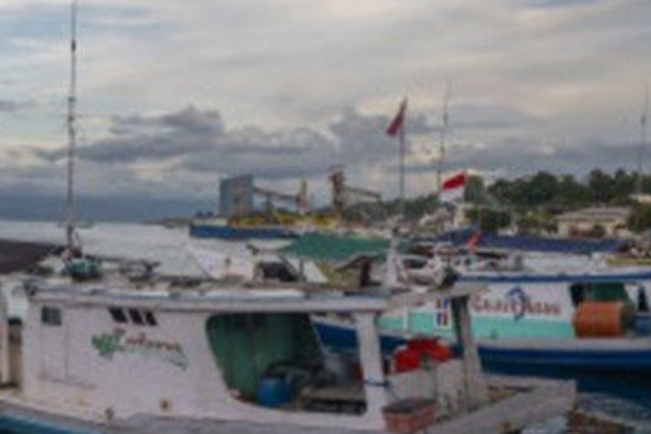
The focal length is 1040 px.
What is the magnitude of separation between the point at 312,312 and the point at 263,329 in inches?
85.2

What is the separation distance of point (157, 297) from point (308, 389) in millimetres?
2716

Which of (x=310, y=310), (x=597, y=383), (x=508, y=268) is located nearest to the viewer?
(x=310, y=310)

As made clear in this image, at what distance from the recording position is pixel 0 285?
742 inches

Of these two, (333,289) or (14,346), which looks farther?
(14,346)

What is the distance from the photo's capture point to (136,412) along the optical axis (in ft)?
52.6

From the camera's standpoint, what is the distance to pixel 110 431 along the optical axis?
15.9 metres

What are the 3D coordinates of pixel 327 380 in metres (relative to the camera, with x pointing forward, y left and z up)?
(15.81, -0.02, -2.51)

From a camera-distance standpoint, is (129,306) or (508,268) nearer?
(129,306)

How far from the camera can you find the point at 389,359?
54.8 ft

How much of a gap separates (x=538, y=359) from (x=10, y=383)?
49.8 feet

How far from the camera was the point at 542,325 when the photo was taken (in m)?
30.1

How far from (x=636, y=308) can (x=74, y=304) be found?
18.7 metres

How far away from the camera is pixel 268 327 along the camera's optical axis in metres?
16.5

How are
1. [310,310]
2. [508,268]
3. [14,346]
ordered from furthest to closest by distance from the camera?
[508,268], [14,346], [310,310]

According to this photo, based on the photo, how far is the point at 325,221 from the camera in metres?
54.8

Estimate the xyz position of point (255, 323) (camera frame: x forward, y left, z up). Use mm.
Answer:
(16267, 1110, -1690)

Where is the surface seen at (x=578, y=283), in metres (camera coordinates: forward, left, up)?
(29.93, -7.06, -1.93)

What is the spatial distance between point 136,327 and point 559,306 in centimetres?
1696

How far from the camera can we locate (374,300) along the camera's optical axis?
13.7 meters

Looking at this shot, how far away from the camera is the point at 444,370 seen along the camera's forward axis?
607 inches

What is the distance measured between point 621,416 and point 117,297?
12.2 m
